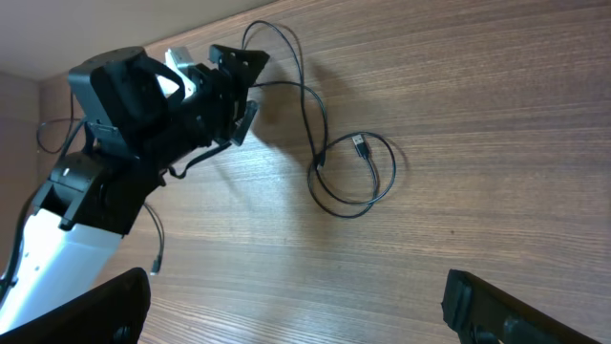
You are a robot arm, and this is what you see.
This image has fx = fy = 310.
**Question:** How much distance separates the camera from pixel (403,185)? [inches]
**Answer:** 15.8 inches

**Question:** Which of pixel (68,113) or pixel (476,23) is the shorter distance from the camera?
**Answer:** pixel (476,23)

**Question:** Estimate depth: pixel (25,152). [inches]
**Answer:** 30.4 inches

